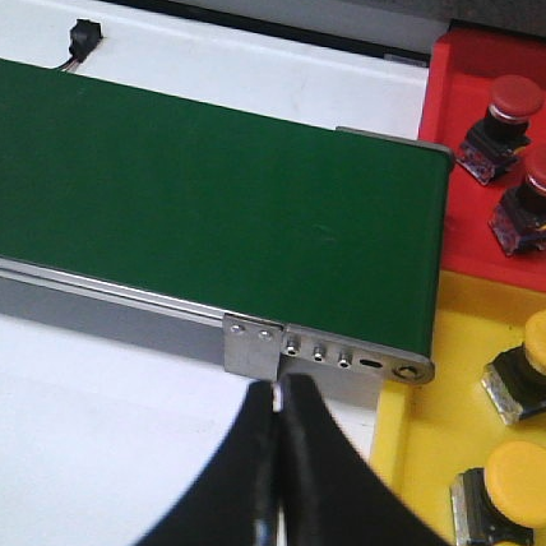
Suppose a depth sensor's output is colored so far things are bright and near things are dark. Which of the red-capped button at (517, 97) or the yellow button at (526, 480) shows up darker?
The yellow button
Suppose a hand presses on the camera-view left side of the yellow button at (526, 480) and shoves it sideways; will the yellow button at (526, 480) go toward the gripper or away from the gripper?
Away from the gripper
If the camera may only move in a straight line, which of the red-capped button at (517, 97) or the yellow button at (526, 480) is the longer trip to bump?
The red-capped button
From the camera's view, is it false that the yellow button at (526, 480) is to the left of the gripper?
Yes
Which direction, right or left, would the red-capped button at (517, 97) travel in this view if relocated to the gripper's other side?
Left
